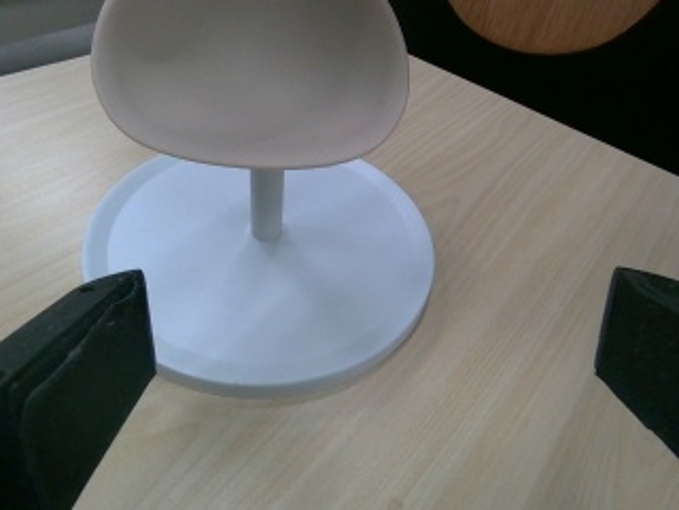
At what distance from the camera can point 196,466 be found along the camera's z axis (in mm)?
192

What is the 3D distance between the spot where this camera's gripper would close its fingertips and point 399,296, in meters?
0.148

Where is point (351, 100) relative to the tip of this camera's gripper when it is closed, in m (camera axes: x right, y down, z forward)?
(-0.004, -0.054, 0.031)

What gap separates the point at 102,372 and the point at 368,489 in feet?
0.510

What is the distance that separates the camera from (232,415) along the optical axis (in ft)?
0.685

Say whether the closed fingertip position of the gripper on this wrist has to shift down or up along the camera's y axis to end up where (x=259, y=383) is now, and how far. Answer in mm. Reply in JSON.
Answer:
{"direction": "down", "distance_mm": 53}

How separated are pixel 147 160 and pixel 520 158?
0.981 ft

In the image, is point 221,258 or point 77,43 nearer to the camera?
point 221,258

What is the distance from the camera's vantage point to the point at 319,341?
231mm

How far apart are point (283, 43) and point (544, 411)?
20.9 centimetres

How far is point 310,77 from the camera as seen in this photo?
14.5 centimetres

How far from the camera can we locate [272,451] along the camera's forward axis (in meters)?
0.200

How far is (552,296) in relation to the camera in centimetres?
28.7

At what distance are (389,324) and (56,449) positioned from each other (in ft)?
0.636

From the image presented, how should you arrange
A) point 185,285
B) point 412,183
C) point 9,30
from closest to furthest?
point 185,285
point 412,183
point 9,30

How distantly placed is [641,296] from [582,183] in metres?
0.339

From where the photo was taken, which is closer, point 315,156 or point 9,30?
point 315,156

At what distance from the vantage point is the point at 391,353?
24.3 centimetres

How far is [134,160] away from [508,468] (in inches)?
11.80

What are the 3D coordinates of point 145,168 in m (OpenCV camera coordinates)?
(-0.129, -0.057, 0.302)

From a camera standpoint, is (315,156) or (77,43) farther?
(77,43)

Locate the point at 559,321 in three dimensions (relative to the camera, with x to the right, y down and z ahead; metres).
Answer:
(0.129, 0.039, 0.274)

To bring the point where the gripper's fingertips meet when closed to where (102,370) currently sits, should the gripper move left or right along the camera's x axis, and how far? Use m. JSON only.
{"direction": "left", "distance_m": 0.046}

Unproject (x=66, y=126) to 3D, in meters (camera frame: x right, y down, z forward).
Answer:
(-0.208, -0.098, 0.342)

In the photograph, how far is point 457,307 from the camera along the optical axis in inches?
10.70

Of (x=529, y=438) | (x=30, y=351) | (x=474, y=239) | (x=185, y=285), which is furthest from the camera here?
(x=474, y=239)

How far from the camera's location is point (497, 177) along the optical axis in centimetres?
36.8
